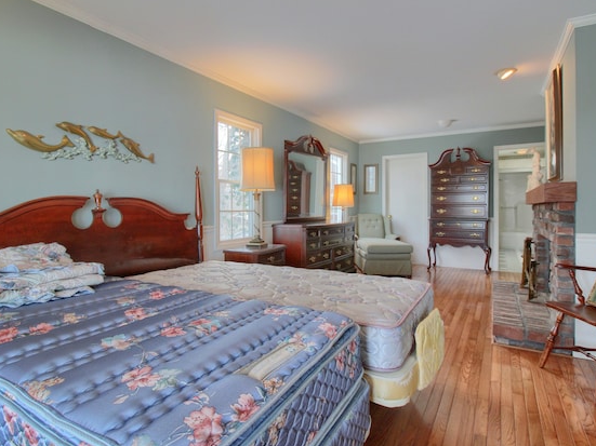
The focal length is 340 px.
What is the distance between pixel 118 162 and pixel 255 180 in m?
1.24

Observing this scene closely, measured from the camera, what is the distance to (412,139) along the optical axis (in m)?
6.40

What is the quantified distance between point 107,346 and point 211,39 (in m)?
2.42

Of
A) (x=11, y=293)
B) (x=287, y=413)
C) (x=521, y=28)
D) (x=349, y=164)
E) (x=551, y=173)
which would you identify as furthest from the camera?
(x=349, y=164)

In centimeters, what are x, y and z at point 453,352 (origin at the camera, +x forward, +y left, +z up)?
(265, -117, -98)

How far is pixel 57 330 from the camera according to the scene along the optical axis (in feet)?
3.65

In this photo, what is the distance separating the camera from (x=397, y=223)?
6.69 metres

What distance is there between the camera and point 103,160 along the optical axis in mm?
2320

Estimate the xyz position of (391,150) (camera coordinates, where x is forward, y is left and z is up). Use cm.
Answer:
(658, -175, 138)

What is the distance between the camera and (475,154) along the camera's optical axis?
5689 millimetres

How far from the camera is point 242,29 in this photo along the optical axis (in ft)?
8.13

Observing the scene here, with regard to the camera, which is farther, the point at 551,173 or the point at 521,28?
the point at 551,173

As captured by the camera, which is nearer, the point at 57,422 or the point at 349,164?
the point at 57,422

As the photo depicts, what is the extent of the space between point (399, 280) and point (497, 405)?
2.73ft

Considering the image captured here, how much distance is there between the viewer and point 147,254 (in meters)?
2.56

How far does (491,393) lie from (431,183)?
451 centimetres

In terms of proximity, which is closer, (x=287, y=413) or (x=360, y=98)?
(x=287, y=413)

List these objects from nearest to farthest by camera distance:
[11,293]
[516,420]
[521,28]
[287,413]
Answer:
[287,413] → [11,293] → [516,420] → [521,28]

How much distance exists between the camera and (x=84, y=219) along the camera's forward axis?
2.20 meters

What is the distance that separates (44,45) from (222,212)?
6.26ft

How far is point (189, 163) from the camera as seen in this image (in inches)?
118

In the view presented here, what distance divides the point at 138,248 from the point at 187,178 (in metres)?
0.80

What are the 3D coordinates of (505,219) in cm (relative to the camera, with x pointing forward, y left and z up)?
(904, -529, 9)
